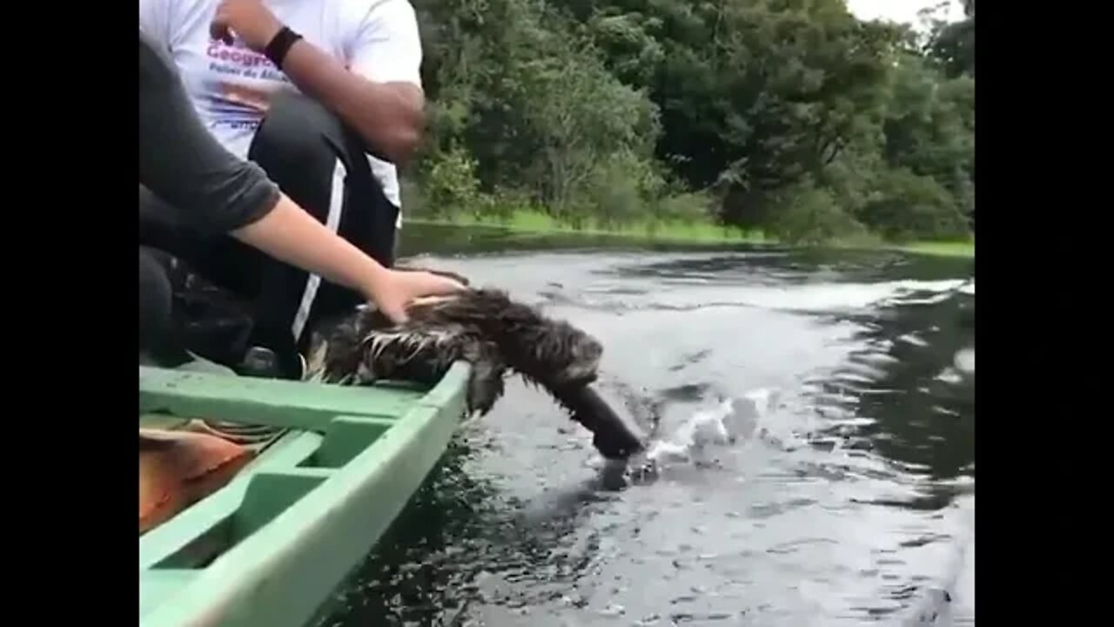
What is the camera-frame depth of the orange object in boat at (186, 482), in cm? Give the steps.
Opposite edges: (139, 456), (253, 456)
Physical span across the view ≈ 12.5 cm
Span in the image = 253 - 139 = 114 px
Focal length ≈ 1420 px
Depth = focal length × physical span / span in the image = 1420 × 12.5 / 114 = 155.7 cm
